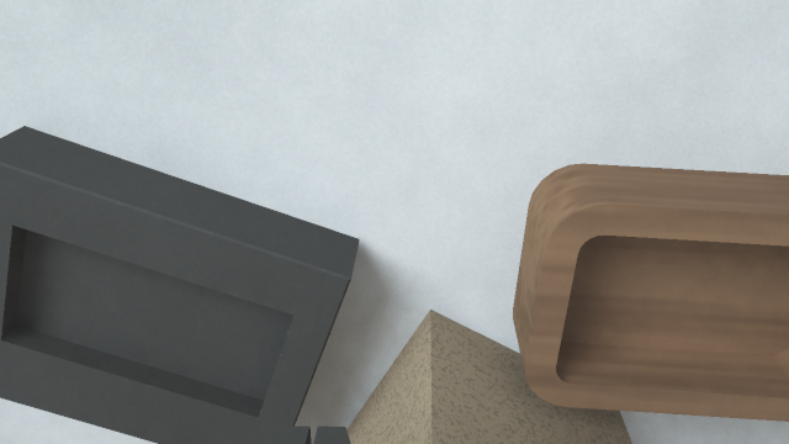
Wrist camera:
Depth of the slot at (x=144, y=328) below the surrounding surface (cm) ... 0.6
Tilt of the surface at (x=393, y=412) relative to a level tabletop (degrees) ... 90
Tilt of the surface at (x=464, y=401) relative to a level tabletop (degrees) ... 90
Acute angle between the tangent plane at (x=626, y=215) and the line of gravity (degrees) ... 90
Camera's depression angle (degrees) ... 64
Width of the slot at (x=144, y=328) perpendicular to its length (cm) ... 3.2
